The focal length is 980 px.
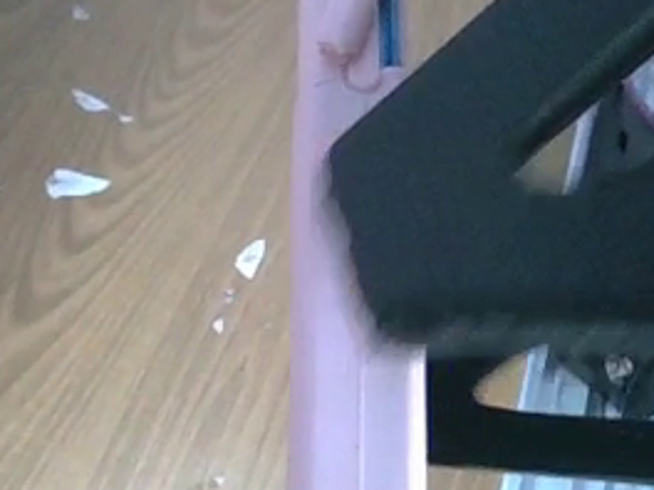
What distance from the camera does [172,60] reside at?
377 mm

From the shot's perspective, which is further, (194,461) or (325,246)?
(194,461)

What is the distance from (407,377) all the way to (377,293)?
0.59 inches

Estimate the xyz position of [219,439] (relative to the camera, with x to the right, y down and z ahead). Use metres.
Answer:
(-0.036, 0.066, 0.325)

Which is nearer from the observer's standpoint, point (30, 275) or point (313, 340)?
point (313, 340)

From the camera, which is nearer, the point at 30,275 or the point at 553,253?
the point at 553,253

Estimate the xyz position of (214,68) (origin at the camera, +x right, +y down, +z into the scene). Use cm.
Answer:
(-4.4, -6.9, 38.9)

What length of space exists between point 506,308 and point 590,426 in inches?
3.62

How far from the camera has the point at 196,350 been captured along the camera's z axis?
33.3cm

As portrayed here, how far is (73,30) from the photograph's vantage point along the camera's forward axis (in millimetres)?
353

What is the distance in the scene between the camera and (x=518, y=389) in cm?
42.5

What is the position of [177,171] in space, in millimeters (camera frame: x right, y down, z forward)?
(-54, -26, 358)

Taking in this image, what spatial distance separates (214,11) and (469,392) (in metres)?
0.281

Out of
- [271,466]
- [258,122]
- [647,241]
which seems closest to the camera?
[647,241]

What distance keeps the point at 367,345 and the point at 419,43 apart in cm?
40.7

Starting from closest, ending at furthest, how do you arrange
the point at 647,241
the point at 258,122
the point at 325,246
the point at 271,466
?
1. the point at 647,241
2. the point at 325,246
3. the point at 271,466
4. the point at 258,122

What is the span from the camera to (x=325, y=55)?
97 mm

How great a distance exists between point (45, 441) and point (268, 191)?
0.448 ft

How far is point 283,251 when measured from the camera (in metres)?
0.374

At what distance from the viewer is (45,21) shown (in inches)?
13.72

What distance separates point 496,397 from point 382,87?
336 mm

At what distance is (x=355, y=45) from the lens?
0.096 m

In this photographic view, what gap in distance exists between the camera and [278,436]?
339 millimetres
